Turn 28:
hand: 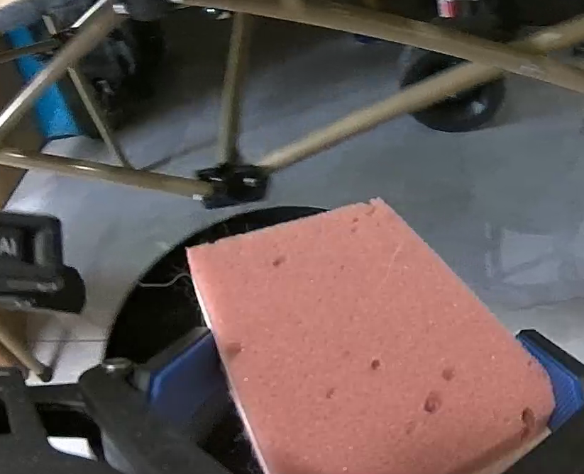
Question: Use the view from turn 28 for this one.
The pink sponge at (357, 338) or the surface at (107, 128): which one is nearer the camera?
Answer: The pink sponge at (357, 338).

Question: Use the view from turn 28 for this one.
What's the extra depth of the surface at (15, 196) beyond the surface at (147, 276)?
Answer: Around 26.6 inches.

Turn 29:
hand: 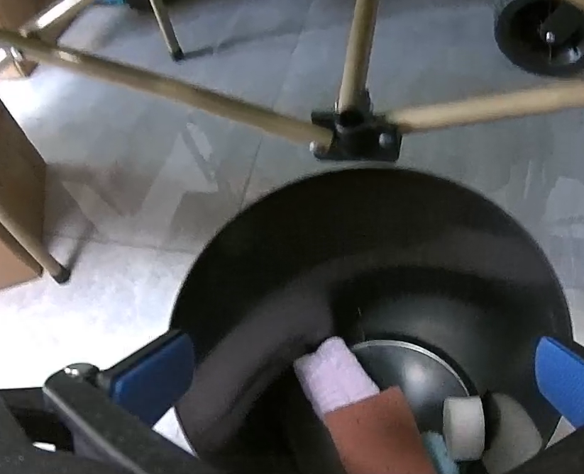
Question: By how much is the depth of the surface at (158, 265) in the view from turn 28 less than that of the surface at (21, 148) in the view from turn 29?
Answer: 12.5 inches.

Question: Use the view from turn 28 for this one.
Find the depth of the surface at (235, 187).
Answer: Around 14.3 inches.

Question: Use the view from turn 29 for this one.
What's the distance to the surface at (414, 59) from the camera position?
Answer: Around 30.1 inches.

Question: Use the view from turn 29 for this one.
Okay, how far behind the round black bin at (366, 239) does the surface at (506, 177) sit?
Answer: Around 10.1 inches.

